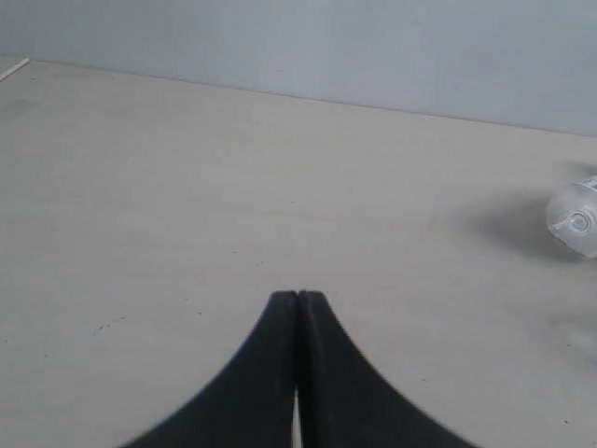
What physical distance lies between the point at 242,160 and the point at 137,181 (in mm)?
117

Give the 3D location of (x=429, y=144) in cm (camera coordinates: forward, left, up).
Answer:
(60.7, -17.5, 7.8)

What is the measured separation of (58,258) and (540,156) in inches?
22.72

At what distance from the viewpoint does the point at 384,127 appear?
635 millimetres

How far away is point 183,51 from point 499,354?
1.813ft

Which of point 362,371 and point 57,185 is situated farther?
point 57,185

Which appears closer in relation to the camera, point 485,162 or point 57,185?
point 57,185

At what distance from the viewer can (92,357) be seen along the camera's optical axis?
300mm

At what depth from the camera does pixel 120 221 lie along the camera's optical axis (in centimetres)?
41.0

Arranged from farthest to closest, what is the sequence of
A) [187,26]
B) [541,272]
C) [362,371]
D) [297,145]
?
[187,26] → [297,145] → [541,272] → [362,371]

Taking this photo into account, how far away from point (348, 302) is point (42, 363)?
0.214m

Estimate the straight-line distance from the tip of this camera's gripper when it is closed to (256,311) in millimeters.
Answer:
233

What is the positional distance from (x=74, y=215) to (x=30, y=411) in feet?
0.606

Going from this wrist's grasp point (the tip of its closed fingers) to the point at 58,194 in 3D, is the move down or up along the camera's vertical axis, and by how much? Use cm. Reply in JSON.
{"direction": "up", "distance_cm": 4.0}

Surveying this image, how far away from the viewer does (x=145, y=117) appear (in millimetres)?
576

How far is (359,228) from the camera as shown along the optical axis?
441 millimetres

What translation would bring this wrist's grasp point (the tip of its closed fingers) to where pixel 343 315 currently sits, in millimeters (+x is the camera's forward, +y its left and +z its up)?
(231, -34, -53)

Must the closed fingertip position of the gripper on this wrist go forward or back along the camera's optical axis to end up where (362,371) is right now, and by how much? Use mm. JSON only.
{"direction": "back", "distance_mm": 40}

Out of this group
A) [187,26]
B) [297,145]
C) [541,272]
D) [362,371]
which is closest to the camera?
[362,371]

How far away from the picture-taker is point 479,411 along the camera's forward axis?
29.9 cm

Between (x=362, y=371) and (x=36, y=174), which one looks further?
(x=36, y=174)

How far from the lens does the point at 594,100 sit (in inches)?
26.12

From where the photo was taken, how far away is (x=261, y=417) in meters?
0.065

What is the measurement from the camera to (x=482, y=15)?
0.605m

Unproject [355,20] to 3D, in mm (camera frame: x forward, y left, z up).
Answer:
(618, -79, 245)

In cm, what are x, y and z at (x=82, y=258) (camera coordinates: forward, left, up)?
(36.9, 17.1, -4.4)

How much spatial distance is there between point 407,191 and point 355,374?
0.442 metres
